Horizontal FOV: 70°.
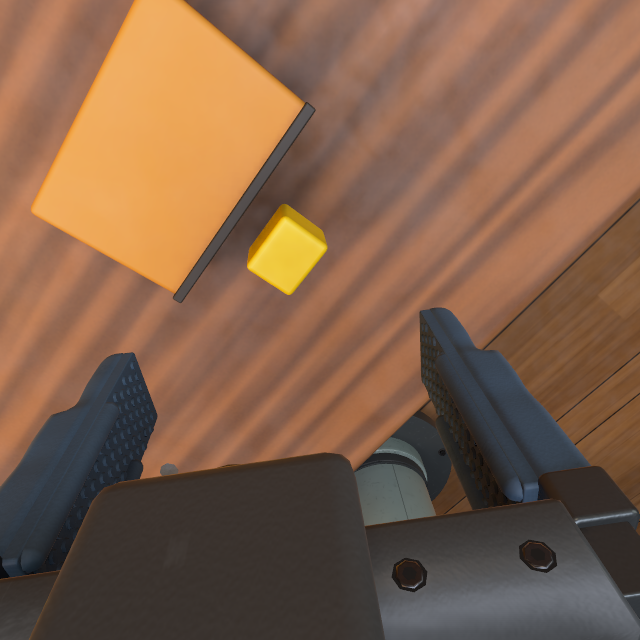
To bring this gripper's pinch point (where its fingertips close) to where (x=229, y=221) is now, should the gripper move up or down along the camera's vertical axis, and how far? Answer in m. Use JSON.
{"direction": "up", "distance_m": 0.069}

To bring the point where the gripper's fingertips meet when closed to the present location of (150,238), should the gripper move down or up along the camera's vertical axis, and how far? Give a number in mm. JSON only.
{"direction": "up", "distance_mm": 60}

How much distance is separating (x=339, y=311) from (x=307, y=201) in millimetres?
85

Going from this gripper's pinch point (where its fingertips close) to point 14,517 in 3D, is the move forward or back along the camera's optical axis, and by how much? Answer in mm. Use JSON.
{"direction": "back", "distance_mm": 65}

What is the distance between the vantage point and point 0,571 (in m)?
0.084

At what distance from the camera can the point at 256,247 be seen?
24.4 centimetres

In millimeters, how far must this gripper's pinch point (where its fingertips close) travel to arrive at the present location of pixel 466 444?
67

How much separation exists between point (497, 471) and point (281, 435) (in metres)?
0.316

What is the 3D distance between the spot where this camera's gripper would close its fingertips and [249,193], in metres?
0.121

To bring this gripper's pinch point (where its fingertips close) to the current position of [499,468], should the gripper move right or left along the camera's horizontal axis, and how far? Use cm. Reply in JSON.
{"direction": "right", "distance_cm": 4.8}

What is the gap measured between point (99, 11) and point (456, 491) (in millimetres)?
1591

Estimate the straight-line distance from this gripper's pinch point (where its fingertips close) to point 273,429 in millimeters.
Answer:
245

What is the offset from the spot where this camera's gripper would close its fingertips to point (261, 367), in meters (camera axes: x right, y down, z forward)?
(-0.034, 0.022, 0.201)

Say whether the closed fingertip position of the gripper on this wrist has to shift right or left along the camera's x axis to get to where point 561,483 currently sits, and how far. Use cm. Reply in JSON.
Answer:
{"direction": "right", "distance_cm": 5.6}

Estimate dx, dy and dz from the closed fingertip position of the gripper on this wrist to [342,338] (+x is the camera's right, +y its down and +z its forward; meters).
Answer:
(0.030, -0.001, 0.194)

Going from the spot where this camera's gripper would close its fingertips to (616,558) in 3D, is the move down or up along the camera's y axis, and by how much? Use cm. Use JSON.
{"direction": "down", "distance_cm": 2.2}

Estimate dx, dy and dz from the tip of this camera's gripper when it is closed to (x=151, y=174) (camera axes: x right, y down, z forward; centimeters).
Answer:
(-7.4, -9.0, 7.7)

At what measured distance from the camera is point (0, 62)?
25.3cm

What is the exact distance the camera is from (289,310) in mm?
336

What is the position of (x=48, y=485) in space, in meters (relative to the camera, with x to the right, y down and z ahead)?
(-0.060, 0.037, 0.100)
